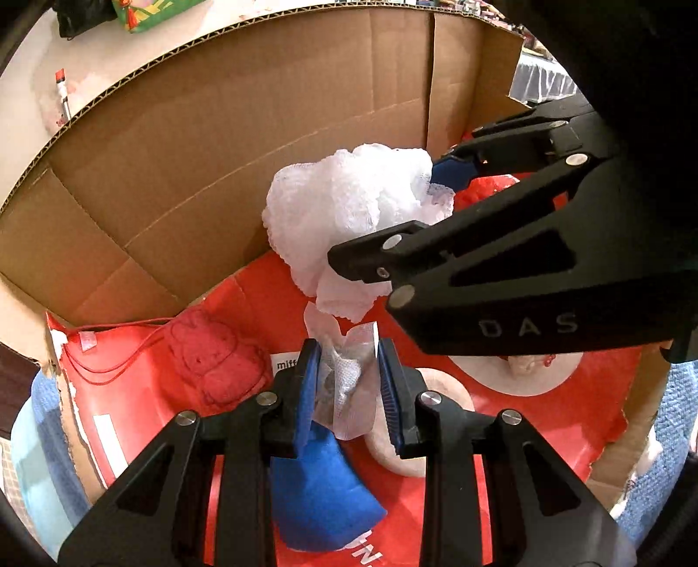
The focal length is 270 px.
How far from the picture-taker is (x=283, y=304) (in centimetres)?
15.6

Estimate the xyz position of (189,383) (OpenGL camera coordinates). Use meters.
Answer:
(-0.079, -0.053, -0.111)

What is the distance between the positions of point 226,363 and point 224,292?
0.061 meters

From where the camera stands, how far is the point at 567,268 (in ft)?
0.125

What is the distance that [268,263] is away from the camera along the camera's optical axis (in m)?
0.171

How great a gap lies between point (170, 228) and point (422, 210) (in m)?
0.123

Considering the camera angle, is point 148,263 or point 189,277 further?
point 189,277

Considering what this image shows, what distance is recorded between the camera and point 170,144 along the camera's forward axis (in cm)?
8.7

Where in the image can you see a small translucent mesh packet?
[349,393]

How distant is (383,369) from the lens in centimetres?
10.1

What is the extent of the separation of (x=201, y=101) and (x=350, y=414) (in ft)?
0.489

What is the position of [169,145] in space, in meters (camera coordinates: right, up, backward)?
(-0.076, 0.057, -0.086)

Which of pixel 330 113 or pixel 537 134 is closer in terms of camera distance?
pixel 537 134

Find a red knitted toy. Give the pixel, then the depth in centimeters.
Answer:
[214, 366], 11.2 centimeters

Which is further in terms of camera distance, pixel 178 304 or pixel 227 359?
pixel 178 304

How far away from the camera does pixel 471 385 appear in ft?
0.413

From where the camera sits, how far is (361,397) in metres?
0.110

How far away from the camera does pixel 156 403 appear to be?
0.363ft

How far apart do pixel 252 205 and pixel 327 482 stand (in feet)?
0.488
